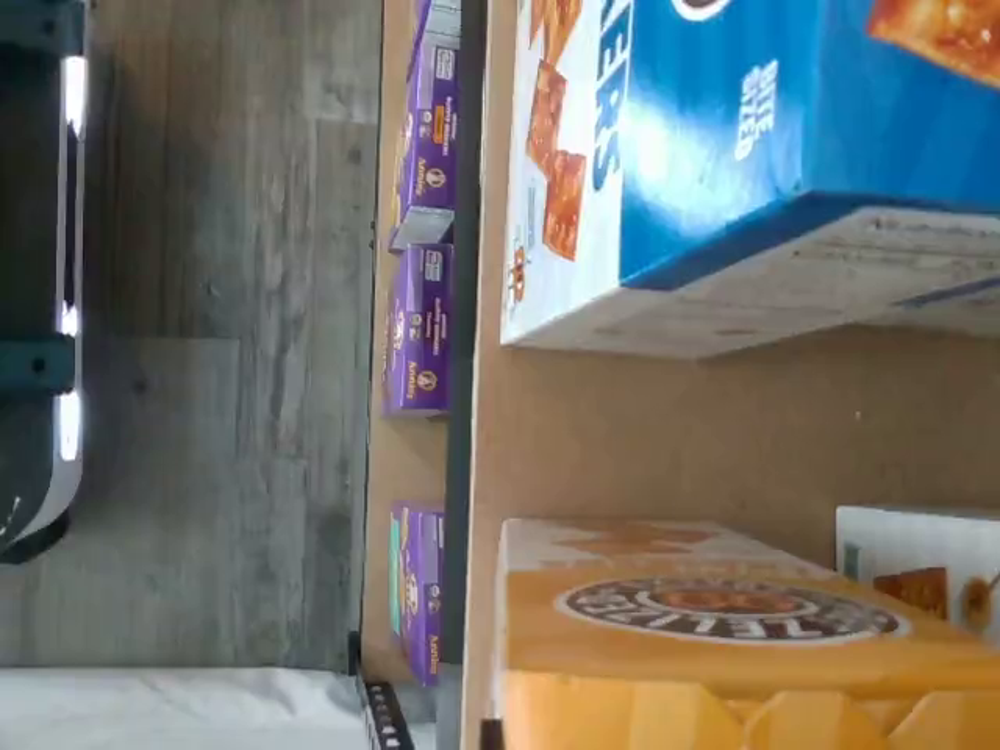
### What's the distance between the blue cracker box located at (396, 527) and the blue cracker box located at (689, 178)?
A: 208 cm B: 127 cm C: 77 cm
C

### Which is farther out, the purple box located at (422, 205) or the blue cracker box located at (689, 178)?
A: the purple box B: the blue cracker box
A

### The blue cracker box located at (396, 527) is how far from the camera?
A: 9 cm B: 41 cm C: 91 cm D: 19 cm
C

